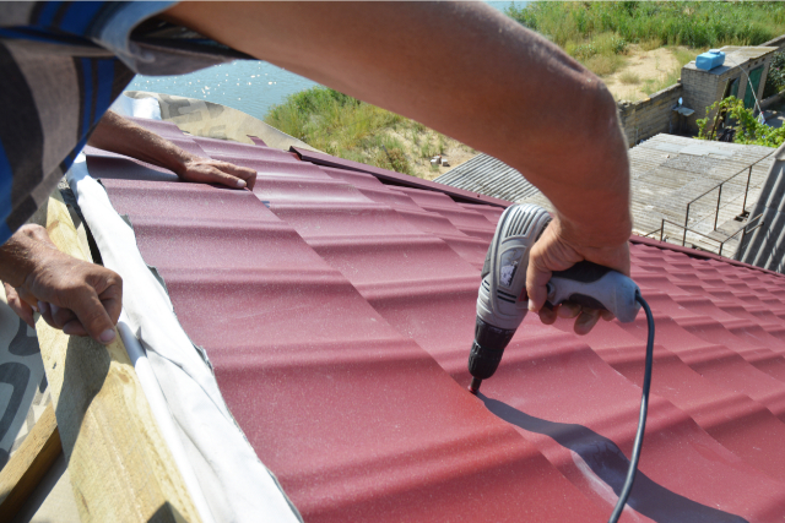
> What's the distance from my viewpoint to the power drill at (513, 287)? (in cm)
It's about 82.2 cm away.
